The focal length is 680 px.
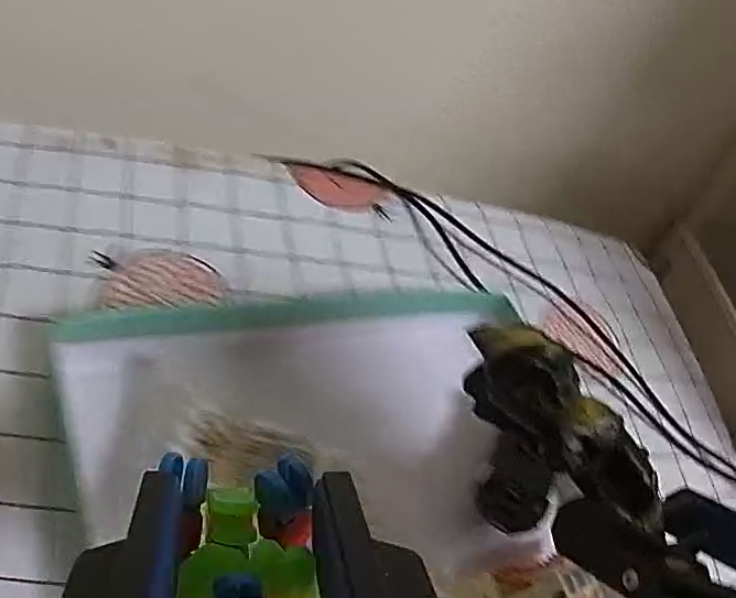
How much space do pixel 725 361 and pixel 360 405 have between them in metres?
0.37

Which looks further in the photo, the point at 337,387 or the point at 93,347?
the point at 337,387

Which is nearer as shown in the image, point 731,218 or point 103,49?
point 103,49

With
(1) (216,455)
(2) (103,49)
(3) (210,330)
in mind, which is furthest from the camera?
(2) (103,49)

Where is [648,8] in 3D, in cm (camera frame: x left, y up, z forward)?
(-21.0, 20.6, 42.8)

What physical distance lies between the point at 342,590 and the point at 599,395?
33.1cm

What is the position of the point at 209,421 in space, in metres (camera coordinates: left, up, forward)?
(0.055, -0.044, 0.233)

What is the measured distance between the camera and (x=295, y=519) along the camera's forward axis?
122mm

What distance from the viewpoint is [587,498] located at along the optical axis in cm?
19.9

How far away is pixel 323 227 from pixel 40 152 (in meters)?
0.16

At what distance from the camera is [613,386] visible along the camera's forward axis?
15.69 inches

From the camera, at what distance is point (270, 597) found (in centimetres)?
11.5

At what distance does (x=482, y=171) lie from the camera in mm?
514

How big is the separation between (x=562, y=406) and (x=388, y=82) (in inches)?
11.90

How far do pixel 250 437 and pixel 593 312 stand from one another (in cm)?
28.7

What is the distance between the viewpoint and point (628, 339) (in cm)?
43.8

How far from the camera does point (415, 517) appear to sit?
0.911 feet

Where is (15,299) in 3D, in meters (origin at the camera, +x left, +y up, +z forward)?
(0.153, 0.001, 0.268)

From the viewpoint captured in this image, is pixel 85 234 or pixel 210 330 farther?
pixel 85 234

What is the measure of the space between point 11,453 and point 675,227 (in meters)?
0.58

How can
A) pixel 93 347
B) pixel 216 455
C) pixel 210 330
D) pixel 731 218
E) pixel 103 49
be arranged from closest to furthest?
pixel 216 455
pixel 93 347
pixel 210 330
pixel 103 49
pixel 731 218

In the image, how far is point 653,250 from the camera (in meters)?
0.62

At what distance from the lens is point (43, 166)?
1.067 feet
